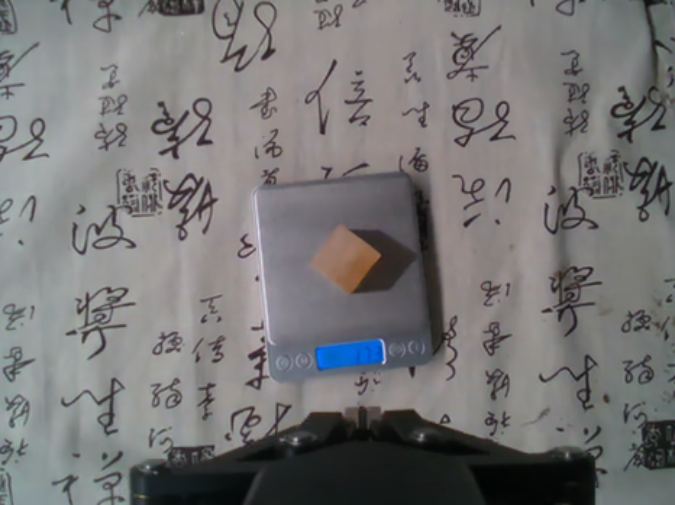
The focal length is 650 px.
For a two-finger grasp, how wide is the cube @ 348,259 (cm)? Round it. ~3 centimeters
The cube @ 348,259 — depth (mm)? ~382 millimeters
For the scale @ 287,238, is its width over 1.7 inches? yes
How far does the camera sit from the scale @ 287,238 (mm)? ~414 millimeters
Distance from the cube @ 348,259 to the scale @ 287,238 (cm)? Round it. ~5 centimeters
